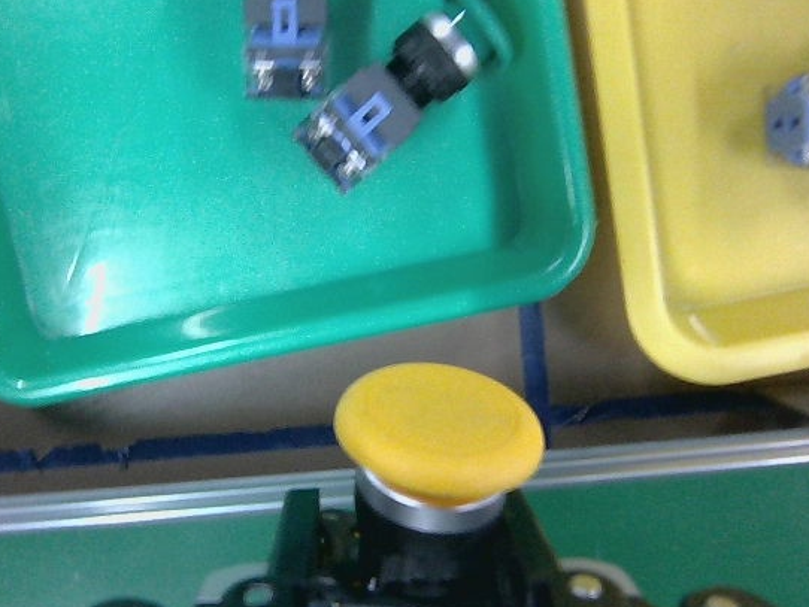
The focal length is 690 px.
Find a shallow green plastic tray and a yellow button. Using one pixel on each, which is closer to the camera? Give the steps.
Shallow green plastic tray: pixel (130, 224), depth ≈ 28.6 cm
Yellow button: pixel (442, 433), depth ≈ 13.7 cm
Depths: 13.7 < 28.6
Closer: yellow button
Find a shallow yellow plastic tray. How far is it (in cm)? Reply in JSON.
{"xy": [703, 12], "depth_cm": 27.2}
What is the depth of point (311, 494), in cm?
15.3
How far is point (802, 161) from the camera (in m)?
0.259
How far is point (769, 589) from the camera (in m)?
0.234
